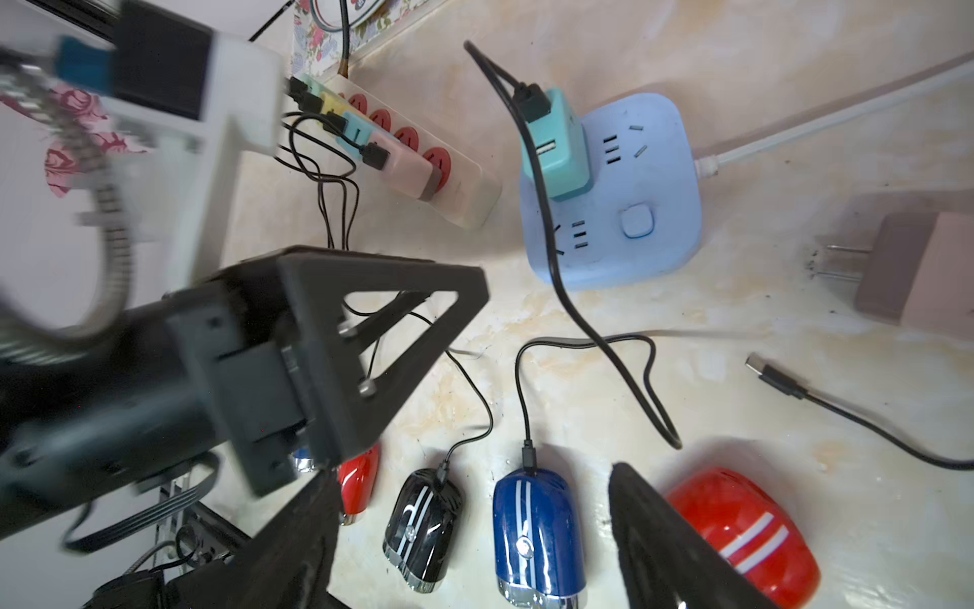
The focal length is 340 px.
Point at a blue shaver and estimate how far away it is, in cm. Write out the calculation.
Pixel: (537, 533)
Edges: (494, 540), (580, 536)
Apparent span = sqrt((580 - 494)**2 + (540 - 536)**2) = 86 px
Actual span ~ 5.2 cm
Distance from the camera = focal length * actual span / apparent span = 340 * 5.2 / 86 = 20.6 cm
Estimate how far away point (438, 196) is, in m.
0.274
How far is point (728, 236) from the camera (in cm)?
19.1
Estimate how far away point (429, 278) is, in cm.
13.6
